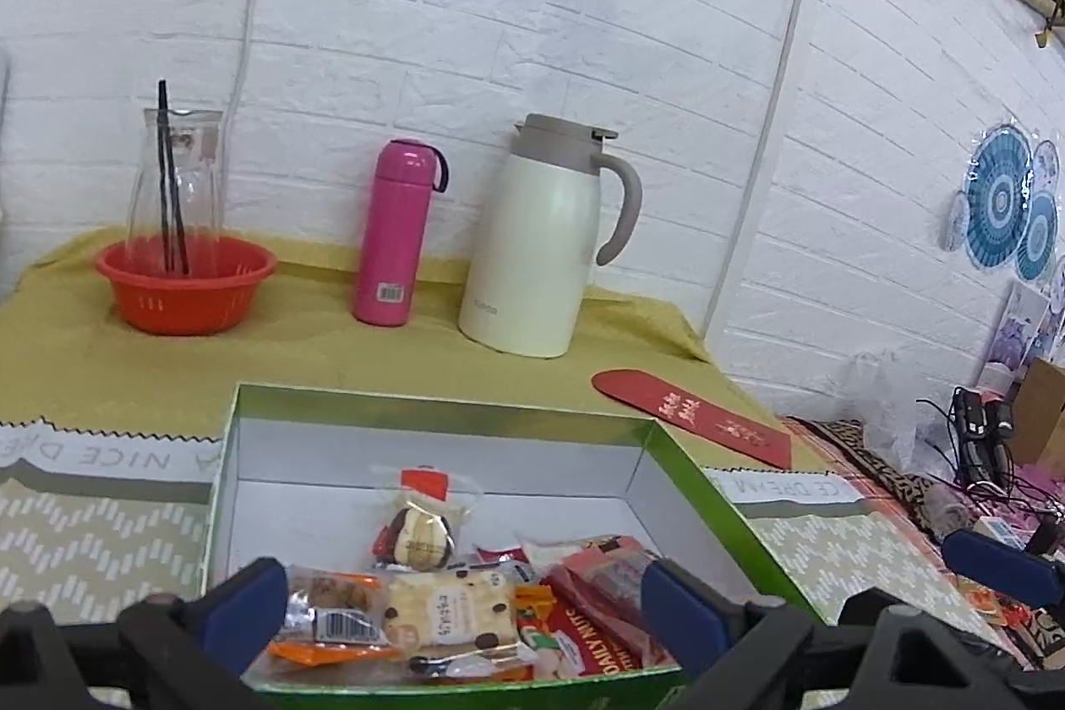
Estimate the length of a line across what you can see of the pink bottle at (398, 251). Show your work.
Physical size ~ 20.1 cm
Endpoints: (385, 326), (418, 141)
Size in the image = sqrt((418 - 385)**2 + (326 - 141)**2) = 188 px
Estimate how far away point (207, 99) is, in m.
0.579
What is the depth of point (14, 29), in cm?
46.0
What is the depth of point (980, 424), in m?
0.930
